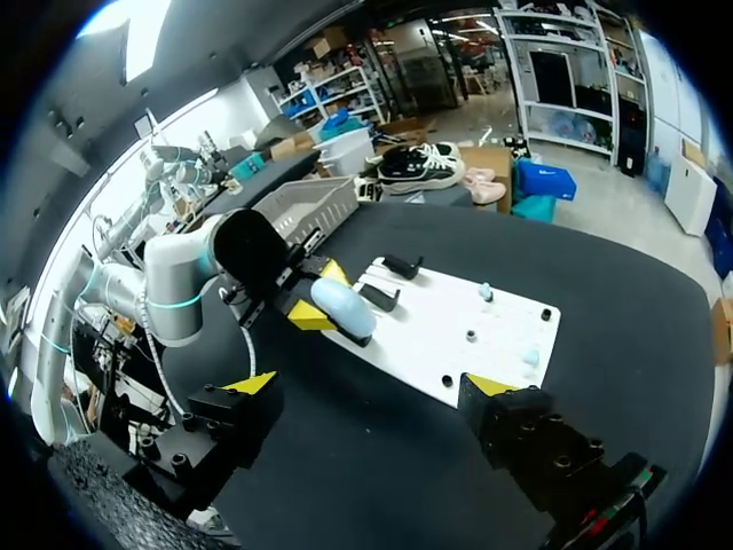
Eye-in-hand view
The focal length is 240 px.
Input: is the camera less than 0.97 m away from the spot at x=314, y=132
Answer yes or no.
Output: No
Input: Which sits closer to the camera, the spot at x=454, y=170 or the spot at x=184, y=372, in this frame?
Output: spot at x=184, y=372
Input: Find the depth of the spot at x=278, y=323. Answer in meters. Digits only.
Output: 0.407
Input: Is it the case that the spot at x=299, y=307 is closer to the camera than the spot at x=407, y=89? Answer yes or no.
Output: Yes
